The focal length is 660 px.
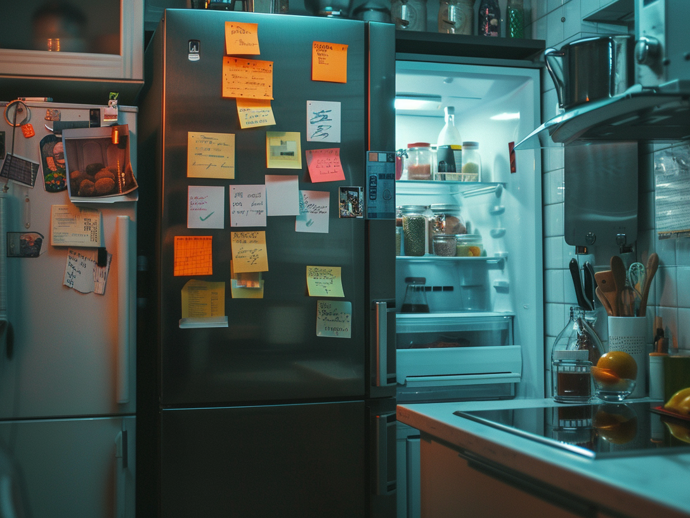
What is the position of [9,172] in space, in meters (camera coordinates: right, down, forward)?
(-0.93, -0.24, 1.88)

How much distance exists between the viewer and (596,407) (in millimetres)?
1592

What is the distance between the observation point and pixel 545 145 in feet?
5.62

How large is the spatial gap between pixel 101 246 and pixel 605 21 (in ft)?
5.50

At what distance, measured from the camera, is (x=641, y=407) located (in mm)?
1582

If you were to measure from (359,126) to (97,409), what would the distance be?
43.9 inches

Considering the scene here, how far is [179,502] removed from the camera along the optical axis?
1.85 meters

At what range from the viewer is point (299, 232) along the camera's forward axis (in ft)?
6.40

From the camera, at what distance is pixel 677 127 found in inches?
62.9

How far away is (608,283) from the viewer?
185 cm

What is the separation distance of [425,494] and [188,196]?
40.4 inches

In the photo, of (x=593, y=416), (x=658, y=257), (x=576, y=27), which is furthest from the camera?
(x=576, y=27)

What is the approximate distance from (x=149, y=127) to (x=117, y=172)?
0.30 meters

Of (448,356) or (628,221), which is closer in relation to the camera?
(628,221)

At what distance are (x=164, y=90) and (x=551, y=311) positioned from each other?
4.96ft

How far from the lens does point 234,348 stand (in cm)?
190

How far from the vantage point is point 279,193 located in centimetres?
194

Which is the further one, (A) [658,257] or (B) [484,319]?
(B) [484,319]

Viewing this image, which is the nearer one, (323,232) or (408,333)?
(323,232)

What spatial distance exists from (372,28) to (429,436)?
124cm

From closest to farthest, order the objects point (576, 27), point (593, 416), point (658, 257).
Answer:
1. point (593, 416)
2. point (658, 257)
3. point (576, 27)

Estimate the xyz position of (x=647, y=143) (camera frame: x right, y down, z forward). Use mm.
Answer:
(863, -330, 1856)

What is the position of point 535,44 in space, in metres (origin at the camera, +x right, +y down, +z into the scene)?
(0.70, -0.79, 2.42)
